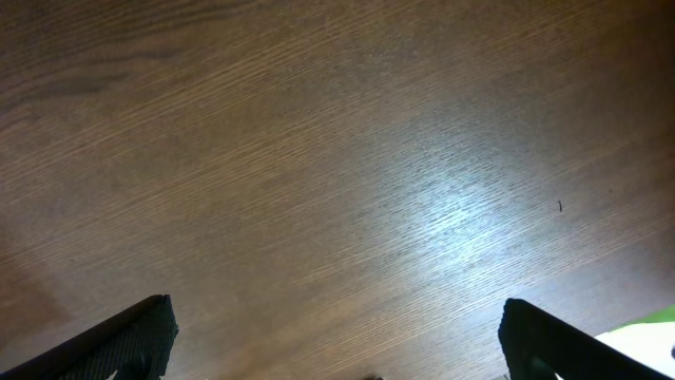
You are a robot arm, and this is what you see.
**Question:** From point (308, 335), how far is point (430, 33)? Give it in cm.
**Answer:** 25.3

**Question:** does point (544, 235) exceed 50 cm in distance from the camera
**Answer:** No.

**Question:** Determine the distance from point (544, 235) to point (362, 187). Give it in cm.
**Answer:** 16.4

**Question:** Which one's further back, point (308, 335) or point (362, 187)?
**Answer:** point (308, 335)

